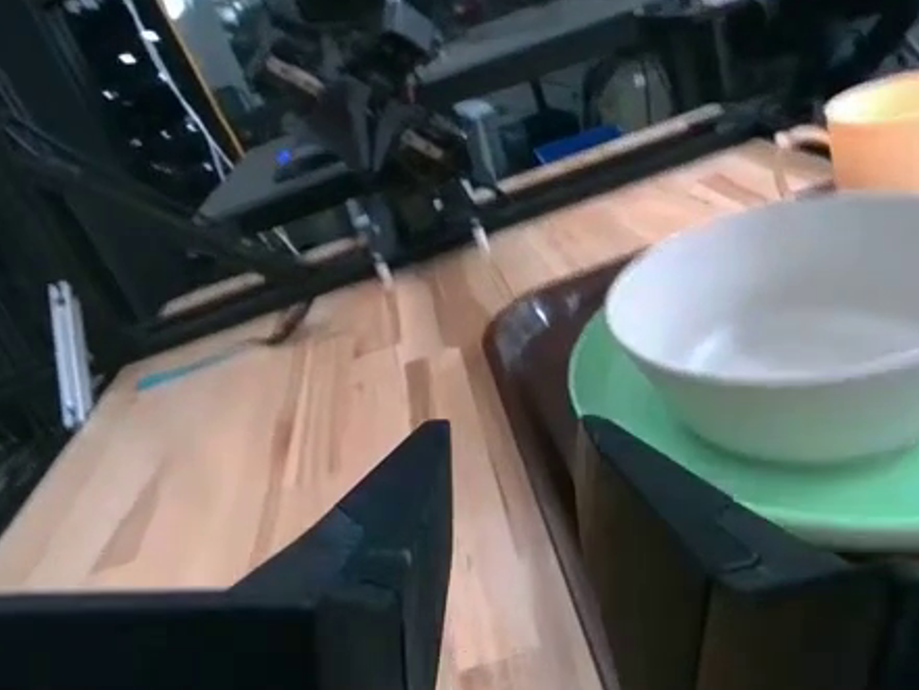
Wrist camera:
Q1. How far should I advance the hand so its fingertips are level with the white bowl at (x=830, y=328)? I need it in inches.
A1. 9.3 inches along the approach axis.

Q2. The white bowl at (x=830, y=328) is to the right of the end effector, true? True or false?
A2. true

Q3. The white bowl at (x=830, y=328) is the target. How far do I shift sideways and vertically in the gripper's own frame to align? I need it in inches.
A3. Move the gripper 7.6 inches right and 2.7 inches down.

